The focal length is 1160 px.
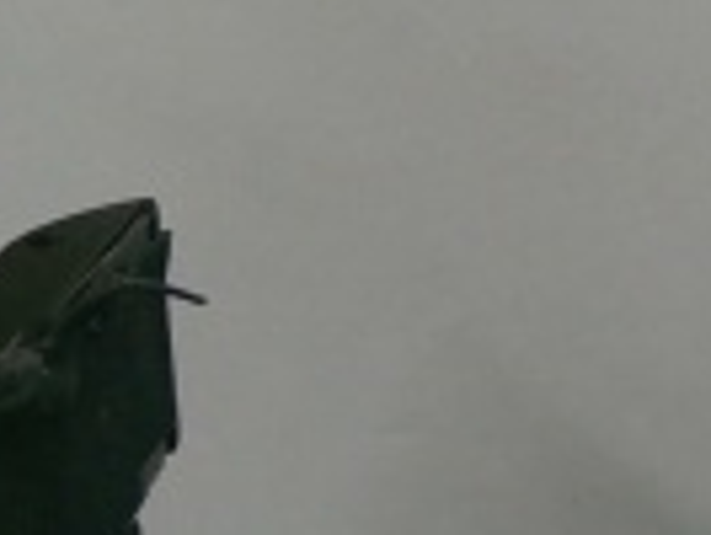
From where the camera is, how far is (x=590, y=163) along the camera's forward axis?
0.157m

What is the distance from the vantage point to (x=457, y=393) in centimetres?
14.2

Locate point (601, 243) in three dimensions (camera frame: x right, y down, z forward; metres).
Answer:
(0.033, -0.003, 0.151)

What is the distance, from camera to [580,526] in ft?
0.436

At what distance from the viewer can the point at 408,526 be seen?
5.28 inches

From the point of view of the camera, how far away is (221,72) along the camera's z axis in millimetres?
167

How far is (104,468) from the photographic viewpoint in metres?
0.085

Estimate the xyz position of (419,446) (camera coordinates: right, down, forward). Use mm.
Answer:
(8, 21, 139)

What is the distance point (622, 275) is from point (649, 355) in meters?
0.012

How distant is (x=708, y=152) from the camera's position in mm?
158

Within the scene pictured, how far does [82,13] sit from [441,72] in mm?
53

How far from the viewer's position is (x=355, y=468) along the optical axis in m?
0.138

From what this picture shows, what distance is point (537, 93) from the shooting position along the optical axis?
0.536 ft

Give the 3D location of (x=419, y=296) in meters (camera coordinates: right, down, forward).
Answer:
(0.009, 0.004, 0.148)
